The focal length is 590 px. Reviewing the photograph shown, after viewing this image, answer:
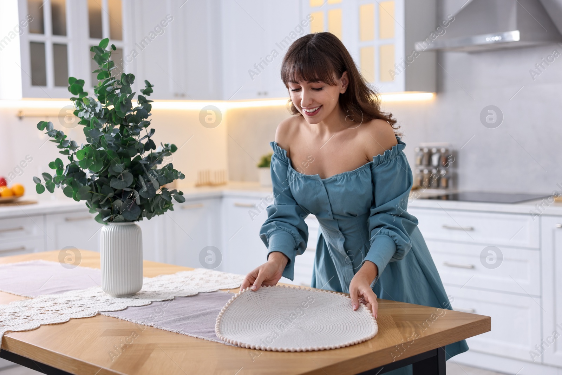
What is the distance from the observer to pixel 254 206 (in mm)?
3977

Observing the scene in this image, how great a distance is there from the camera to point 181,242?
405 centimetres

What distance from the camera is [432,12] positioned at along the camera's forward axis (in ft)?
11.9

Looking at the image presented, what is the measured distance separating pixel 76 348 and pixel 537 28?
2855mm

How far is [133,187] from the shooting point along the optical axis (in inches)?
57.2

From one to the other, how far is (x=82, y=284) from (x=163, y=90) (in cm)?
270

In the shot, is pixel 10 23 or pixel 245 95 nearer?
pixel 10 23

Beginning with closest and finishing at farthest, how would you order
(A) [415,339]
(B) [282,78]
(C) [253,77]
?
(A) [415,339] < (B) [282,78] < (C) [253,77]

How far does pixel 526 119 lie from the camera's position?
129 inches

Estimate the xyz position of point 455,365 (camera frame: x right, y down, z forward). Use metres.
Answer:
(0.91, 0.93, 3.07)

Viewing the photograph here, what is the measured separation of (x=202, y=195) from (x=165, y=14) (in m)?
1.31

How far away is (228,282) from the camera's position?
160cm

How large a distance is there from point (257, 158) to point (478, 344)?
2.30 m

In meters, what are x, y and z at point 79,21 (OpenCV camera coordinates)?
(-1.26, -1.04, 3.67)

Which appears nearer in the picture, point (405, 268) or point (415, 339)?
point (415, 339)

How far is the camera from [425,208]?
3.11 m

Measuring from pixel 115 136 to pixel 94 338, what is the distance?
20.3 inches

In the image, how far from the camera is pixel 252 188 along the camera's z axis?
13.8ft

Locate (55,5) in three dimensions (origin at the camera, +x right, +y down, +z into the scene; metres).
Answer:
(-1.37, -1.11, 3.57)

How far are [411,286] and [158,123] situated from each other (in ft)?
10.4

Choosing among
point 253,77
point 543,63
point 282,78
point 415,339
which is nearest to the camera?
point 415,339

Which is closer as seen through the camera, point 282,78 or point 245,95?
point 282,78

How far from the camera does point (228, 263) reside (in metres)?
4.25
